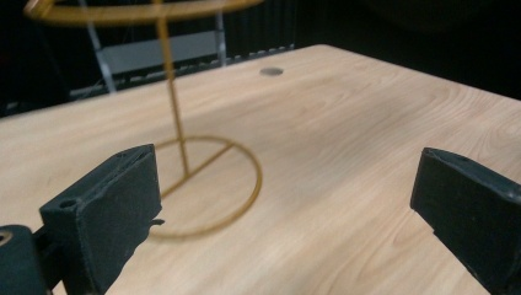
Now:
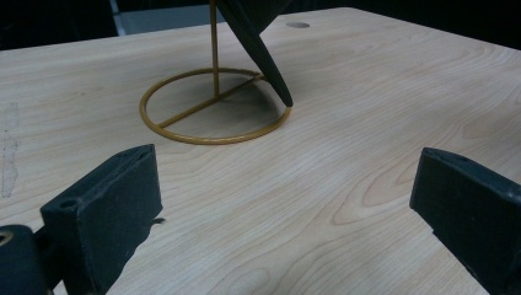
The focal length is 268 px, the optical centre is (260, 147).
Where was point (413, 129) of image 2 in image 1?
[380, 203]
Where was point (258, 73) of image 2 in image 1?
[230, 139]
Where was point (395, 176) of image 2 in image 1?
[360, 269]
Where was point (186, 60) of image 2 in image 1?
[158, 127]
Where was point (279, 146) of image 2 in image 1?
[246, 238]
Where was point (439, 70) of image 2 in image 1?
[407, 122]
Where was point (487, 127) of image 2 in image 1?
hidden
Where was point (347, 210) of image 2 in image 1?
out of view
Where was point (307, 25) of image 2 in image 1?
[281, 71]
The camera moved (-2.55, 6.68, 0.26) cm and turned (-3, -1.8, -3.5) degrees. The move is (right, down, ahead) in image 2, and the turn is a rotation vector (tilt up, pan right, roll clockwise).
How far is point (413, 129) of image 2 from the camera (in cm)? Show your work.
Same point in image 1: (380, 203)
Lens distortion: small
Without the rotation = (380, 203) rotated by (3, 1.8, 3.5) degrees = (386, 197)
Disparity in y = 197 - 129 = 68 px
Pixels from centre = 197 - 147 = 50 px
Depth = (focal length * move down - pixels from centre * move ahead) / disparity = (268 * 6.68 - 50 * 0.26) / 68 = (1790.24 - 13) / 68 = 1777.24 / 68 = 26.1 cm
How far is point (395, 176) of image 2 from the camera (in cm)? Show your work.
Same point in image 1: (360, 269)
Lens distortion: small
Without the rotation = (360, 269) rotated by (3, 1.8, 3.5) degrees = (360, 260)
Disparity in y = 260 - 176 = 84 px
Pixels from centre = 260 - 147 = 113 px
Depth = (focal length * move down - pixels from centre * move ahead) / disparity = (268 * 6.68 - 113 * 0.26) / 84 = (1790.24 - 29.38) / 84 = 1760.86 / 84 = 21.0 cm
